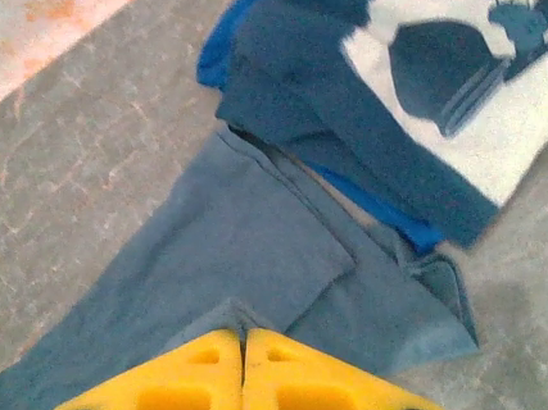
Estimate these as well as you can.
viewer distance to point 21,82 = 48.9cm
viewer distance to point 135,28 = 44.0cm
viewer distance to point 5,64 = 48.1cm
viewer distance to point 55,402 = 38.4cm
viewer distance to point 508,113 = 25.5cm
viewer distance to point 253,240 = 35.2cm
